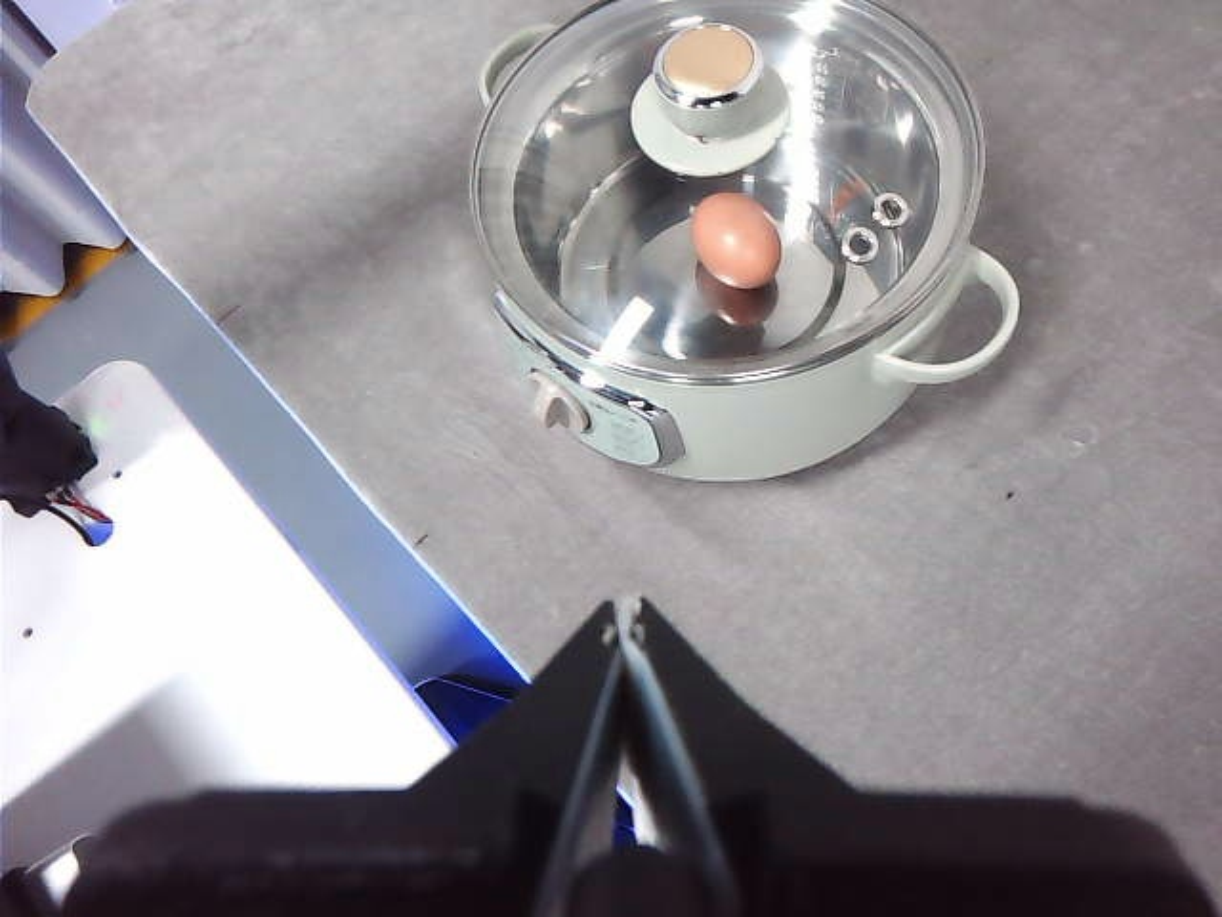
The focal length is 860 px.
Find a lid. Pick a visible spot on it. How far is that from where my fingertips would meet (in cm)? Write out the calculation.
Where the fingertips would meet: pixel (625, 621), depth ≈ 13.4 cm
Lid: pixel (575, 172), depth ≈ 50.3 cm
Ahead = object depth - fingertip depth = 50.3 - 13.4 = 36.9 cm
Right of the fingertips ≈ -2.9 cm
Down from the fingertips ≈ -19.1 cm
Total distance = sqrt(ahead^2 + right^2 + down^2) = sqrt(36.9^2 + (-2.9)^2 + (-19.1)^2) = 41.7 cm
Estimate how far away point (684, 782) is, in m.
0.083
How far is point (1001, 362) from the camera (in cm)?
49.8
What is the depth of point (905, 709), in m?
0.433
